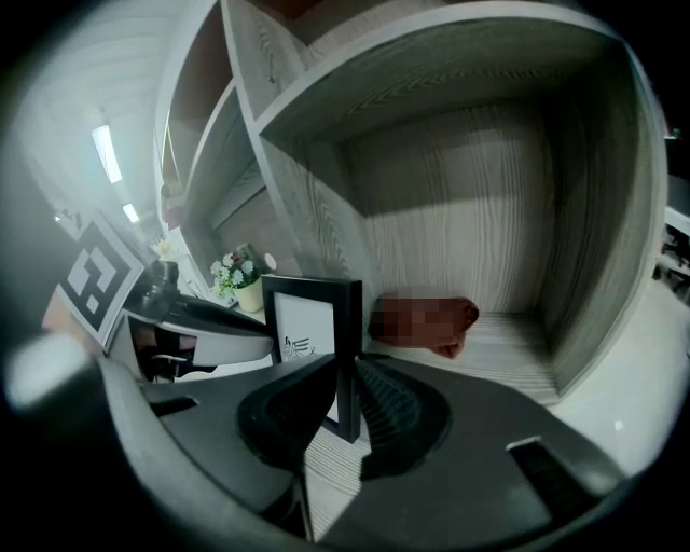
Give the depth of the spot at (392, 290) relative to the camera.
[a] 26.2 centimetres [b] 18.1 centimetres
a
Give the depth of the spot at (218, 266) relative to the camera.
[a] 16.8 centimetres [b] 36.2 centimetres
b
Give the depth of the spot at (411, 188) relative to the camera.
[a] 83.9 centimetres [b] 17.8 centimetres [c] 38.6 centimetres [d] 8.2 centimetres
b
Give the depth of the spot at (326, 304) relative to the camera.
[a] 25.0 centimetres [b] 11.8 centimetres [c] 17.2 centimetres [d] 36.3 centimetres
b
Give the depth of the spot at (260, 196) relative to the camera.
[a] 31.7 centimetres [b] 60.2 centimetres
a
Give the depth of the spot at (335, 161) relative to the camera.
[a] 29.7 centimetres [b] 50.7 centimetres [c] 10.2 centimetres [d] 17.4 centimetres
d
